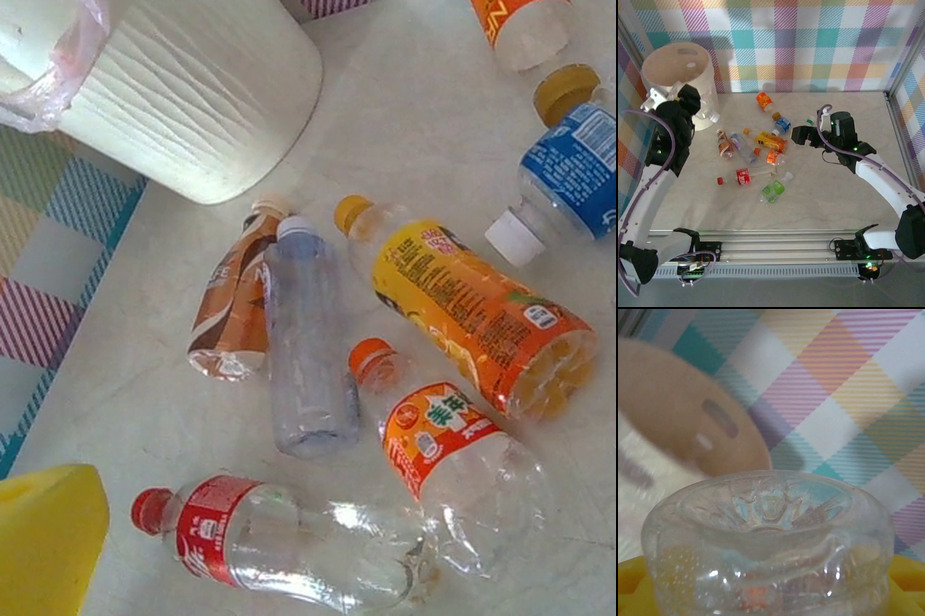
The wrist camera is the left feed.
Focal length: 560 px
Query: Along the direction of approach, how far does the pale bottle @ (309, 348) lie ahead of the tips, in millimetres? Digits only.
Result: 242
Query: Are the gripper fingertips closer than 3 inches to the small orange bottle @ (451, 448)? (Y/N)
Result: N
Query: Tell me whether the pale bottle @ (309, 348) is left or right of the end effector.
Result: left
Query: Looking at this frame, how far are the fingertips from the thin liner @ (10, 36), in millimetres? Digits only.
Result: 407
